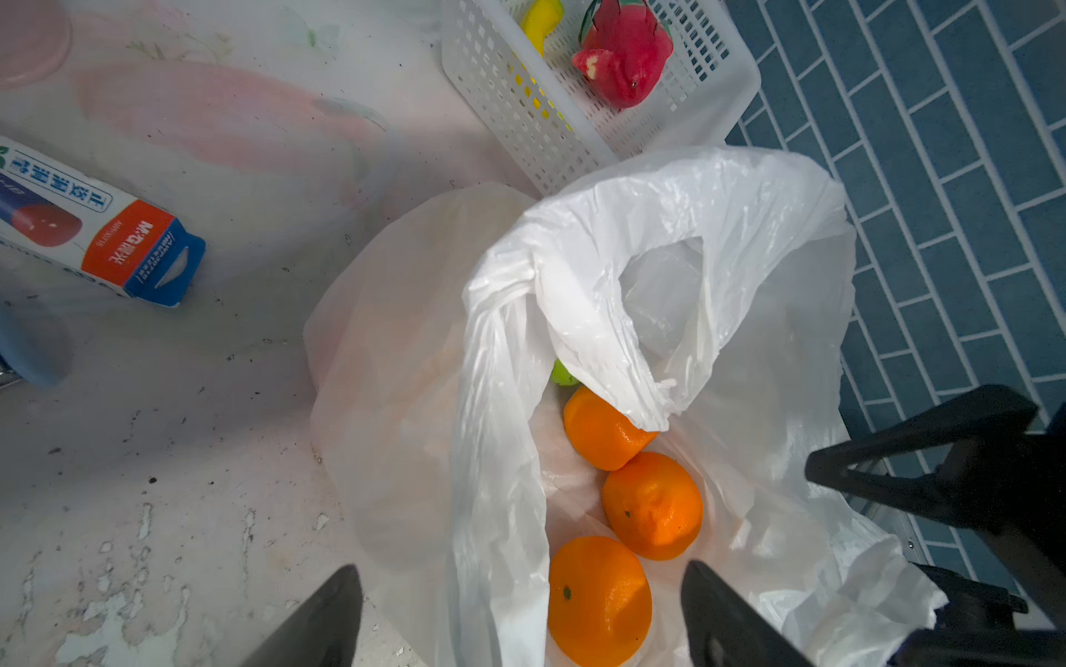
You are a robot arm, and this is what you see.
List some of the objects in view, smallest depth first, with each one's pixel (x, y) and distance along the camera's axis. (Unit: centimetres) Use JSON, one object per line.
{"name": "orange fruit", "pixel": [599, 615], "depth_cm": 23.7}
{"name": "orange fruit", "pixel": [652, 504], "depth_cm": 27.9}
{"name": "orange fruit", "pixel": [600, 433], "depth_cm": 28.6}
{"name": "white plastic basket", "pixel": [544, 112], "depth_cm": 29.6}

